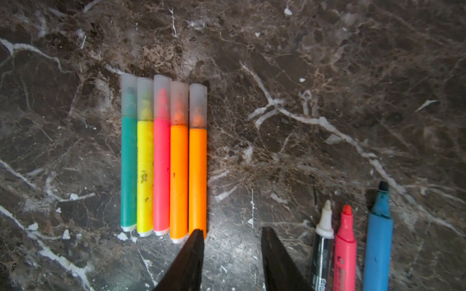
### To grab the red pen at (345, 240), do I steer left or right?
Right, judging by the image.

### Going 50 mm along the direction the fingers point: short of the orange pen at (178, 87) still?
yes

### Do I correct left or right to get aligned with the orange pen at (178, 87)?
Pretty sure it's left.

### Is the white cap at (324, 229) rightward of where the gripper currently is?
yes

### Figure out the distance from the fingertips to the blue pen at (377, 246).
Looks like 0.124 m.

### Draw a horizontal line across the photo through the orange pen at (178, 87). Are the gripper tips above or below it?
The gripper tips appear below the orange pen at (178, 87) in the photo.

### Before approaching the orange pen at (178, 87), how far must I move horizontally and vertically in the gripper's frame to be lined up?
It's 0.048 m to the left and 0.066 m up in the gripper's frame.

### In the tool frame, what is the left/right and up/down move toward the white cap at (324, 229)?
The alignment correction needed for the white cap at (324, 229) in the gripper frame is 0.075 m to the right and 0.031 m down.

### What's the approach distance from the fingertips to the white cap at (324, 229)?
Something like 0.029 m.

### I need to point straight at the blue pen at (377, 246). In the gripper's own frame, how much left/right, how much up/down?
The sideways and vertical offset from the gripper's axis to the blue pen at (377, 246) is 0.116 m to the right and 0.039 m down.

